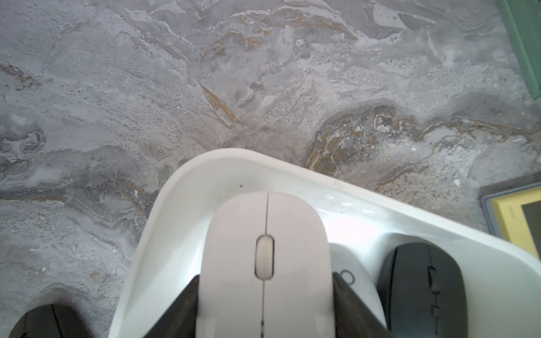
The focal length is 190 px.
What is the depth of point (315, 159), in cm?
17.3
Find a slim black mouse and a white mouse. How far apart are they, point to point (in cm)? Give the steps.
Slim black mouse: at (421, 291), depth ≈ 13.8 cm
White mouse: at (265, 277), depth ≈ 7.1 cm
Difference in the image plane ≈ 12.2 cm
Depth difference = 13.8 - 7.1 = 6.7 cm
Straight-line distance = √(difference in the image plane² + depth difference²) = √(12.2² + 6.7²) = 13.9 cm
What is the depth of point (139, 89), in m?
0.19
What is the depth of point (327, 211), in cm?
16.7
